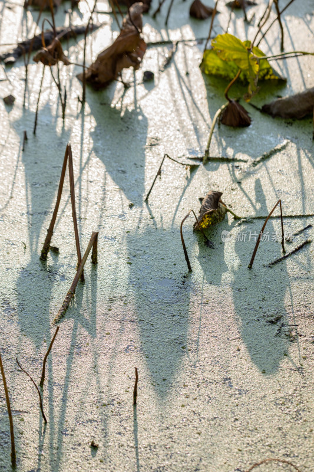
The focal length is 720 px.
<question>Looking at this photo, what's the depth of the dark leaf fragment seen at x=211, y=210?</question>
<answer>167.1 cm</answer>
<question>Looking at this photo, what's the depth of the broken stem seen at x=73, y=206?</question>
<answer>144.6 cm</answer>
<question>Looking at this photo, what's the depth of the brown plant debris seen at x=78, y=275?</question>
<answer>146.8 cm</answer>
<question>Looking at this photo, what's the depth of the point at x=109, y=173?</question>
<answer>187.2 cm</answer>
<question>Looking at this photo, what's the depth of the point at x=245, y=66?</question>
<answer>213.0 cm</answer>
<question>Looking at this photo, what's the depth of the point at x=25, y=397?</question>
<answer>131.1 cm</answer>
